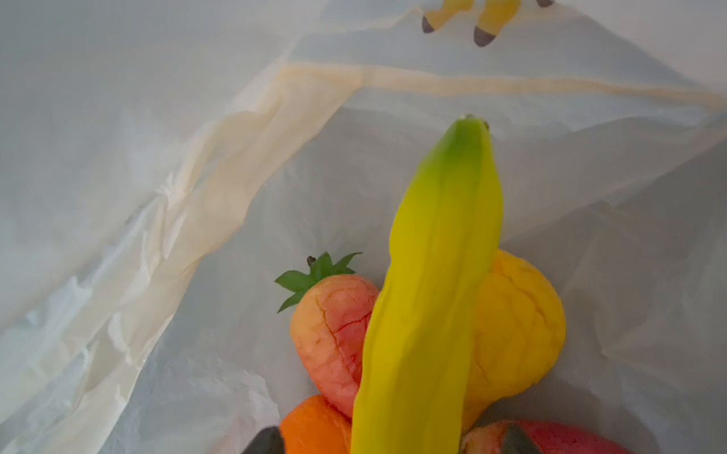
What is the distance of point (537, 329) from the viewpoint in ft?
0.44

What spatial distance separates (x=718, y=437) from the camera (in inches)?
5.41

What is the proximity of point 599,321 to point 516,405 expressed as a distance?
52mm

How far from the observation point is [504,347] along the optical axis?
0.13m

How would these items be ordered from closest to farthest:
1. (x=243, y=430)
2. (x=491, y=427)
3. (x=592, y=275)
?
(x=491, y=427) → (x=592, y=275) → (x=243, y=430)

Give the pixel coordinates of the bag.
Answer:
[90, 323]

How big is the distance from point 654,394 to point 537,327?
0.222 ft

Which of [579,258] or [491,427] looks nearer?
[491,427]

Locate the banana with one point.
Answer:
(422, 351)

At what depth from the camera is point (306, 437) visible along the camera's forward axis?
15.6cm

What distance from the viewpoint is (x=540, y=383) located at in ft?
0.56

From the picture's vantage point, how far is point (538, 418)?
0.17 meters

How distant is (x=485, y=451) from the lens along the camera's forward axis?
0.14 meters

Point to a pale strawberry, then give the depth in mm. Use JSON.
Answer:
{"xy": [333, 334], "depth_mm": 160}

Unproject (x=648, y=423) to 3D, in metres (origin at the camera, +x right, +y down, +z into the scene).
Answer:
(0.118, 0.076, 0.148)

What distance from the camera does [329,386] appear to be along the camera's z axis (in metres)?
0.16

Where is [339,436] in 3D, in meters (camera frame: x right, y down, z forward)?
(-0.009, 0.079, 0.155)

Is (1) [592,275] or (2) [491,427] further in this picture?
(1) [592,275]

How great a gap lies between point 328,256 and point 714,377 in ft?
0.60

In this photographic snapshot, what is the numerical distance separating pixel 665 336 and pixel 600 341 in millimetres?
25
